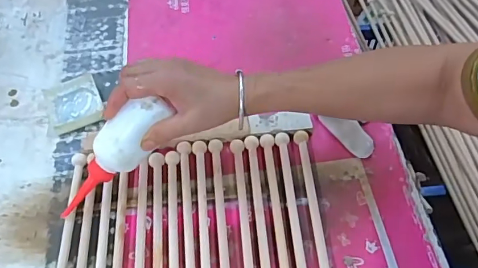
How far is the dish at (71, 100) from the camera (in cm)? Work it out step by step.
Edge pixels: (48, 114), (100, 94)
Real size ≈ 7.8 cm
Size in pixels = √((100 − 48)² + (114 − 94)²) = 56 px
Focal length ≈ 420 px
Depth = focal length × real size ÷ size in pixels = 420 × 7.8 ÷ 56 = 58.5 cm
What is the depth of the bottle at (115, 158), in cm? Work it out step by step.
Edge pixels: (167, 103), (61, 217)
Real size ≈ 17.1 cm
Size in pixels = √((167 − 61)² + (217 − 103)²) = 156 px
Depth = focal length × real size ÷ size in pixels = 420 × 17.1 ÷ 156 = 46.0 cm
